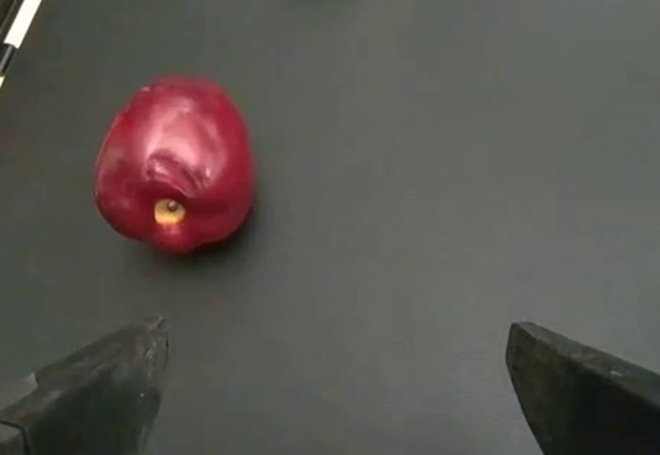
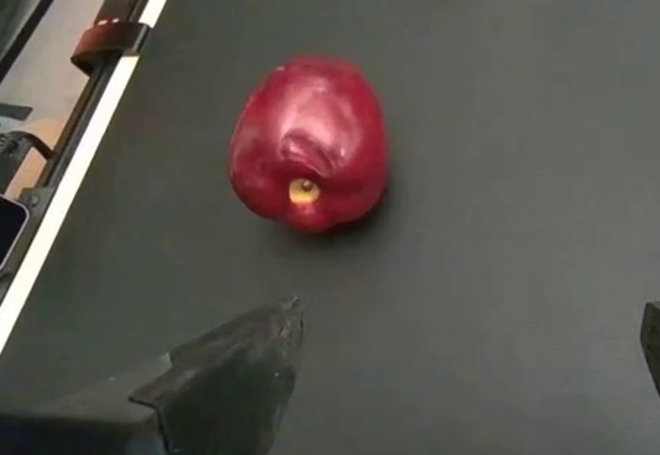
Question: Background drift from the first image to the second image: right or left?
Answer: right

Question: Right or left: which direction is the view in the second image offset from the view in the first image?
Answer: left

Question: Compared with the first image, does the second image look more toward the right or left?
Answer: left

